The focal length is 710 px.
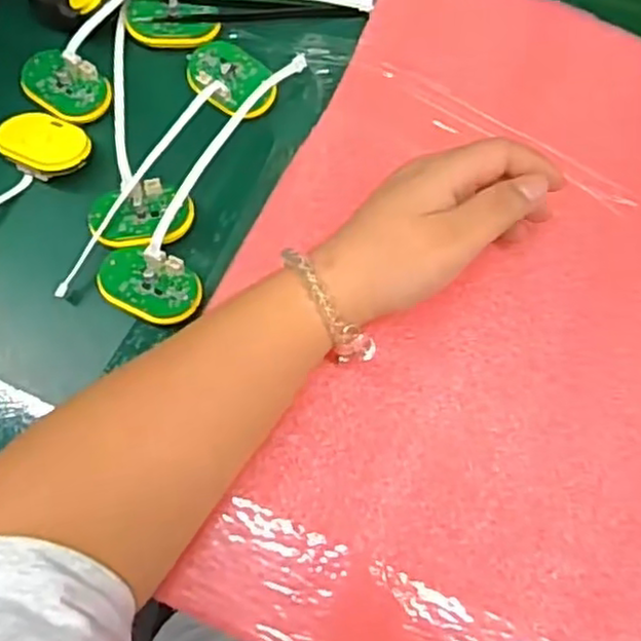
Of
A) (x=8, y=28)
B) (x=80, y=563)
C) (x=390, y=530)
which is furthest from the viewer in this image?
(x=8, y=28)

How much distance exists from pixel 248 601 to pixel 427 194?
20.3 cm

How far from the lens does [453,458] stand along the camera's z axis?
349mm

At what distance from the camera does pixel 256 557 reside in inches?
13.29

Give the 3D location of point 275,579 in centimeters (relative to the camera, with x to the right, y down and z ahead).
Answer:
(-2.1, 12.0, 33.5)

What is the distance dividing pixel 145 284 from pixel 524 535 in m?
0.23

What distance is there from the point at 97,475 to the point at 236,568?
85 mm

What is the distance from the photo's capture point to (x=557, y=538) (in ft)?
1.11

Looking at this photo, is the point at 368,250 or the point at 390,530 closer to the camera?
the point at 368,250

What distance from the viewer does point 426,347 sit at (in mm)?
363

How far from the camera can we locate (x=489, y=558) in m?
0.34

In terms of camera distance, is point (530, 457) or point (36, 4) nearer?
point (530, 457)

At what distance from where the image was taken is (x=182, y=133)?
392mm

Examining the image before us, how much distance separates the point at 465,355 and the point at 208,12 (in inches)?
10.12

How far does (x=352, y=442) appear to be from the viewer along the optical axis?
1.155 feet

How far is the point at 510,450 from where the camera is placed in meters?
0.35

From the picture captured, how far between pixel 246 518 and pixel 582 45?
0.33 meters

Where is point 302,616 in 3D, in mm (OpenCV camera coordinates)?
(-8, 135, 330)

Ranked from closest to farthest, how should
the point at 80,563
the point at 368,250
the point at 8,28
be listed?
the point at 80,563 < the point at 368,250 < the point at 8,28

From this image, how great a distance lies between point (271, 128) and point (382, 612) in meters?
0.26

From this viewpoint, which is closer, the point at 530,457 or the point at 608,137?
the point at 530,457

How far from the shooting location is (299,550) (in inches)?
13.26

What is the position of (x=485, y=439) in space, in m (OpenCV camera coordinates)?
(0.081, 0.058, 0.351)
